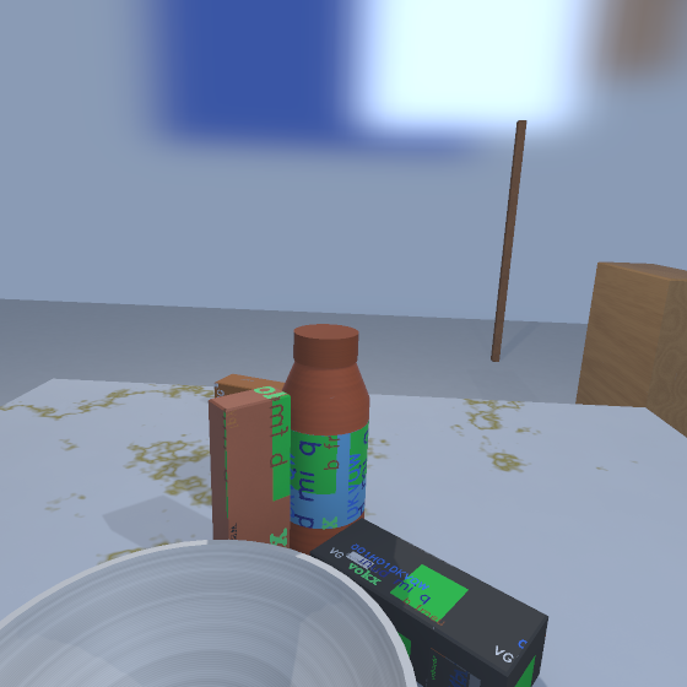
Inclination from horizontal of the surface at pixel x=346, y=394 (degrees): 67°
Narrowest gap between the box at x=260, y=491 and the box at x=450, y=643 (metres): 0.023 meters
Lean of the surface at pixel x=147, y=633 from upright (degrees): 46°
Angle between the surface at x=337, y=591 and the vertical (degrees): 27°
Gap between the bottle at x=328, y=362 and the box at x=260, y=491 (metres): 0.008 meters
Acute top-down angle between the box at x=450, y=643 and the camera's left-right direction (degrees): 42°
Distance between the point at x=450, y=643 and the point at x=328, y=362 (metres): 0.114 meters
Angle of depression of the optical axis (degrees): 15°
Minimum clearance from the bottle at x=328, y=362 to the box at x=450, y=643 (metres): 0.012 meters
